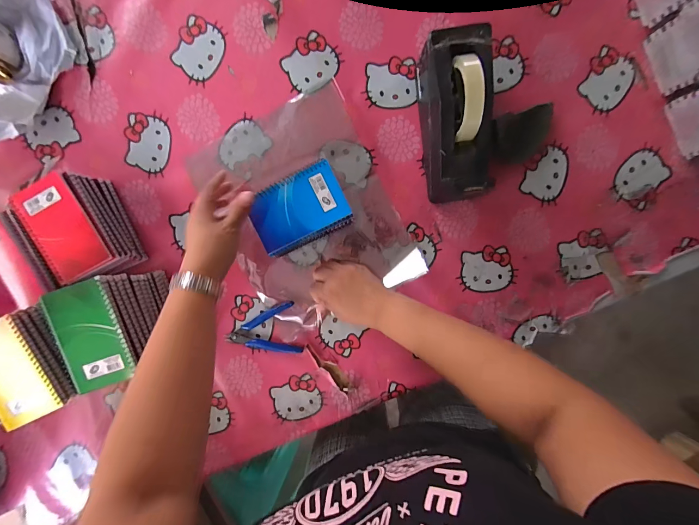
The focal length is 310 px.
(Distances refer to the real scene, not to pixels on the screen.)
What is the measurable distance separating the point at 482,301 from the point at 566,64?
0.37 metres

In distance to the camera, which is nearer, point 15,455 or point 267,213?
point 267,213

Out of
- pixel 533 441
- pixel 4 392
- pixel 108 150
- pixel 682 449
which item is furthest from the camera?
pixel 682 449

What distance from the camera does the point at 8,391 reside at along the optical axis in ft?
1.27

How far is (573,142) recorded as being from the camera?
1.556 ft

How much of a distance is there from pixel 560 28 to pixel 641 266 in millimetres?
378

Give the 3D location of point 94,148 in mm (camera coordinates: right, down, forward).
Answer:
(-390, -174, 482)

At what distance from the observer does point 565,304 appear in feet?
1.65

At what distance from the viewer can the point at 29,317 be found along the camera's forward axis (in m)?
0.40

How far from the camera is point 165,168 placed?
48.6cm

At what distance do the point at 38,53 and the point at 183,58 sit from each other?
0.20 metres

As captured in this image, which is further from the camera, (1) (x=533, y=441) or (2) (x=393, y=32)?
(2) (x=393, y=32)

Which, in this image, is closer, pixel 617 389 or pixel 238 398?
pixel 238 398

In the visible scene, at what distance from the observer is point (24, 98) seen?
0.46m

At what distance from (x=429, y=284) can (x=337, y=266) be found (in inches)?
5.95

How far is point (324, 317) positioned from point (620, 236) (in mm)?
476

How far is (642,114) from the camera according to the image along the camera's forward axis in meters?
0.47

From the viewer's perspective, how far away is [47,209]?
16.70 inches

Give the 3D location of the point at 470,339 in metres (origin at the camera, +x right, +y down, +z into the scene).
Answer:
(0.128, 0.081, 0.334)

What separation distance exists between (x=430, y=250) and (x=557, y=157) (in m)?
0.24

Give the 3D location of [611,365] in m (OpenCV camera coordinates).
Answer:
(0.983, 0.387, 1.180)

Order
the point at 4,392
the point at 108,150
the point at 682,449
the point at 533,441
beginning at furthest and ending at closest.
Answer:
the point at 682,449 > the point at 108,150 > the point at 4,392 > the point at 533,441

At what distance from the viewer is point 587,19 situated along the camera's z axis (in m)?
0.46
